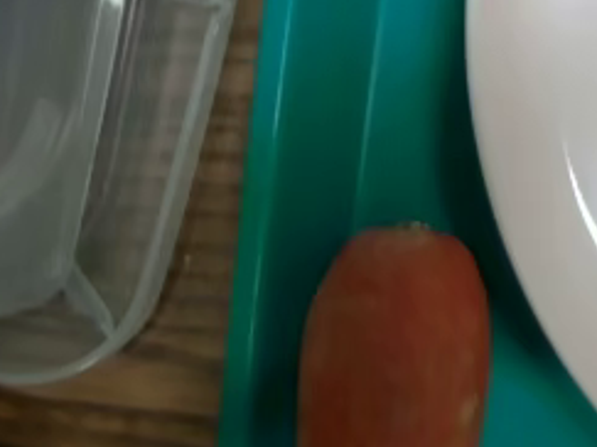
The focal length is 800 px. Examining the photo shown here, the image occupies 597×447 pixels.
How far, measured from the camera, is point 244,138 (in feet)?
0.49

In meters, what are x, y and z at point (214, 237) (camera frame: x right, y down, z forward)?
(-0.014, 0.003, 0.151)

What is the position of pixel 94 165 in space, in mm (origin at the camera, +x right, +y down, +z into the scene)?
(-34, -10, 152)

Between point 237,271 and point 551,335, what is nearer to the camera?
point 551,335

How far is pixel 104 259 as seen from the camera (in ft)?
0.50

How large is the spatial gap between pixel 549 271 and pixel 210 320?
0.07m

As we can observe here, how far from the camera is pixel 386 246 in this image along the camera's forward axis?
0.398 ft

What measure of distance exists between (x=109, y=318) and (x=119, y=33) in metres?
0.05

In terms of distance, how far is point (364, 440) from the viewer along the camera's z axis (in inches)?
4.57

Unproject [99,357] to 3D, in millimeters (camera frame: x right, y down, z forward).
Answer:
(-34, 24, 150)

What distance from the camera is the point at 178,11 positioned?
0.15 metres

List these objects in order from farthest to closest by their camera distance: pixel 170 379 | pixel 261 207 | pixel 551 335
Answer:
1. pixel 170 379
2. pixel 261 207
3. pixel 551 335

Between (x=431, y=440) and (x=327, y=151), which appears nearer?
(x=431, y=440)

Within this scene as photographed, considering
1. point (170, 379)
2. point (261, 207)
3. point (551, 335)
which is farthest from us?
point (170, 379)

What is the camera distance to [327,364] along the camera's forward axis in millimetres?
120

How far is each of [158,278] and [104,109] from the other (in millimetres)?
31

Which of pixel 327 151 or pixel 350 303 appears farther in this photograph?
pixel 327 151

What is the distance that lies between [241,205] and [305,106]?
0.063 ft

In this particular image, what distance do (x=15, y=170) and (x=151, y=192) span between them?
0.078 ft

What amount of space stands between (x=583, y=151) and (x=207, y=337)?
0.07 meters

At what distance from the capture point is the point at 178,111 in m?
0.15

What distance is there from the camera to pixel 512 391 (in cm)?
13.6

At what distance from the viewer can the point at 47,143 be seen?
15.3 cm
